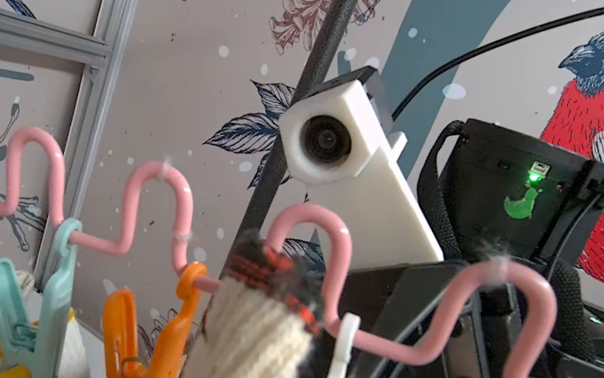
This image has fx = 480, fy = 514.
**Question:** Give the depth of the spot at pixel x=189, y=1 relative to the camera. Use inches. Round it. Don't use digits.
**Answer:** Twenty-nine inches.

**Question:** Give the depth of the spot at pixel x=407, y=245 relative to the camera. Use inches. Round it. Don't use digits.
**Answer:** Nine inches.

**Question:** Give the depth of the spot at pixel x=45, y=113 relative to the camera. Use inches. Round it. Don't use digits.
**Answer:** Twenty-nine inches.

**Question:** Give the depth of the spot at pixel x=420, y=264 relative to the camera. Use inches. Round it. Don't use digits.
**Answer:** Eight inches.

**Question:** Give the depth of the spot at pixel x=283, y=48 relative to the camera. Use inches. Round it. Don't use digits.
**Answer:** Twenty-eight inches.

